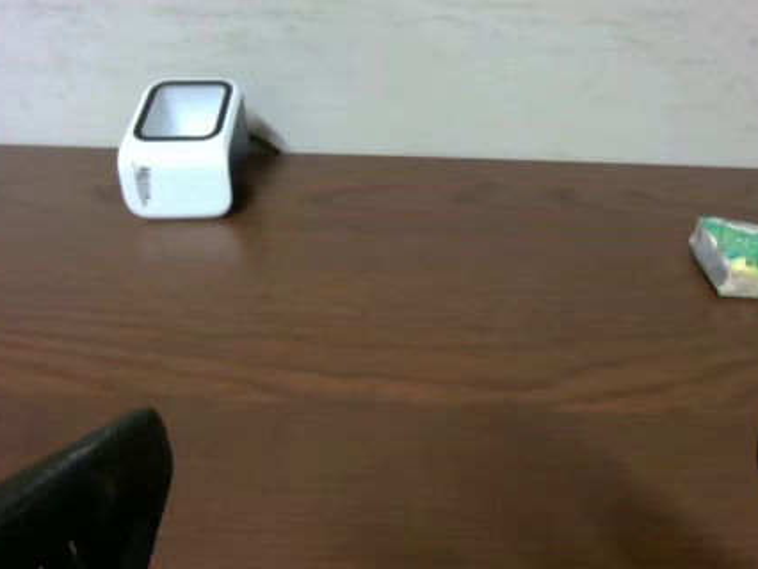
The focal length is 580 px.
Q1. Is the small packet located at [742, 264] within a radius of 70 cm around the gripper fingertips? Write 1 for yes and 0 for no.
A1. 1

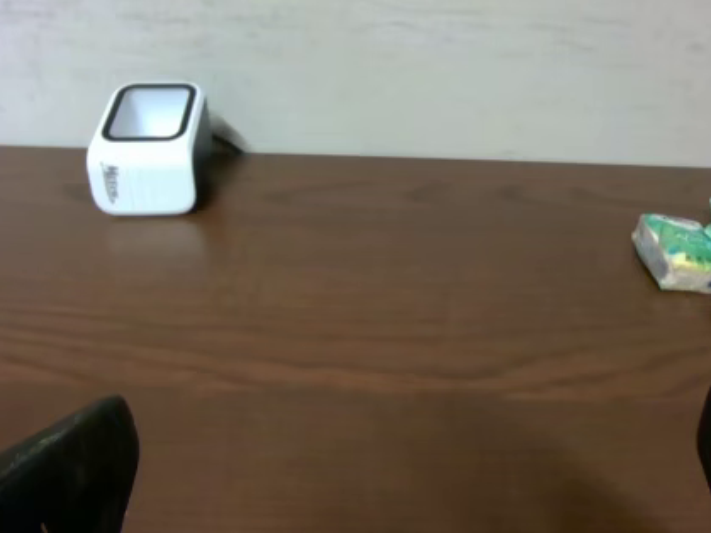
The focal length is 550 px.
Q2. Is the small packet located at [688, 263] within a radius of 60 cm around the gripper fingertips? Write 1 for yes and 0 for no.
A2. 1

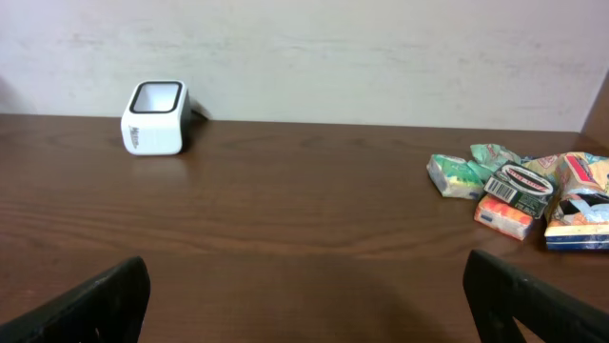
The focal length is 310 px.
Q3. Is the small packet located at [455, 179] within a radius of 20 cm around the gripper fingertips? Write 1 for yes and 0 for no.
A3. 0

